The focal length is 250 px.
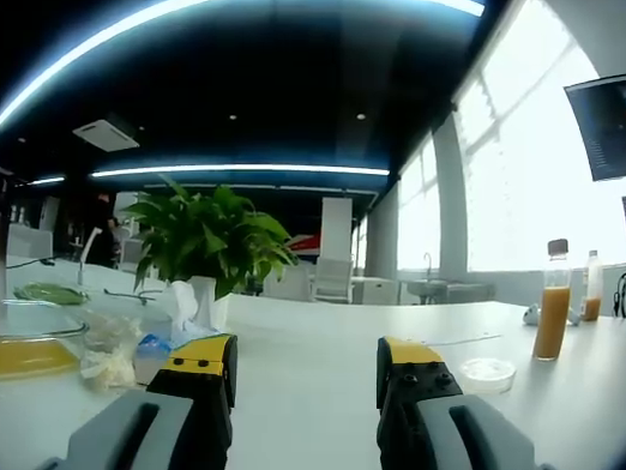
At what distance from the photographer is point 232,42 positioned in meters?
1.720

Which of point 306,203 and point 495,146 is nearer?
point 495,146

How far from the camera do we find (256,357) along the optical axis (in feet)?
1.279

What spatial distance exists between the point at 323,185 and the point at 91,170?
5214mm

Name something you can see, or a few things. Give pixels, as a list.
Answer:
- clear tub [22, 337]
- leafy potted plant [208, 241]

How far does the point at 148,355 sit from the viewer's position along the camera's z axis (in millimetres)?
216

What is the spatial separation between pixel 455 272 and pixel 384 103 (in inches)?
79.17

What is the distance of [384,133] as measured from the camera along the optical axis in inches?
126.35

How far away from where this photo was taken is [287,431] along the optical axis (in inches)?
7.58

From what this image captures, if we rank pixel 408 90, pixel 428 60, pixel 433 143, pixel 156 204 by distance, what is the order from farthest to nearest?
pixel 433 143 → pixel 408 90 → pixel 428 60 → pixel 156 204

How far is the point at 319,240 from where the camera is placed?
18.258ft

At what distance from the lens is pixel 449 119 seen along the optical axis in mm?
2333

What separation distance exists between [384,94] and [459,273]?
6.687ft

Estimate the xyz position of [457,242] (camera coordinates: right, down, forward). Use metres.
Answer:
(1.428, 0.083, 2.213)

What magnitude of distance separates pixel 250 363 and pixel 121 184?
567.1 cm

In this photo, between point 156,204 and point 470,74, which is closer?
point 156,204

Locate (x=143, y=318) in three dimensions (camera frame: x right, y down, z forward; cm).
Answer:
(-39.6, 20.0, 47.6)

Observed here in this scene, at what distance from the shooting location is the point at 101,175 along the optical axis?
3.896 meters
